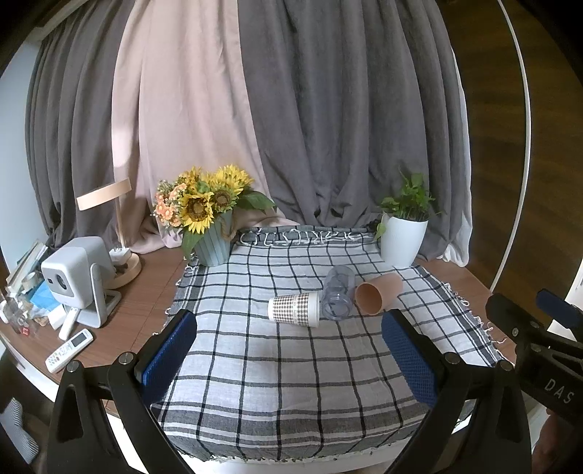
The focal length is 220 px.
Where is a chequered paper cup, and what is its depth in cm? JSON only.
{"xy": [294, 309], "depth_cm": 40.5}
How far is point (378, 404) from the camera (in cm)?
26.4
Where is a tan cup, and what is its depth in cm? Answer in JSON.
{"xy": [377, 296], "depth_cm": 46.2}
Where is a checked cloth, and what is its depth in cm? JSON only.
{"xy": [277, 365], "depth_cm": 34.7}
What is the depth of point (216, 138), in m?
0.59
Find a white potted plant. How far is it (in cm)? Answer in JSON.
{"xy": [403, 237], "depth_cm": 56.3}
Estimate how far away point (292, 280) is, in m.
0.57
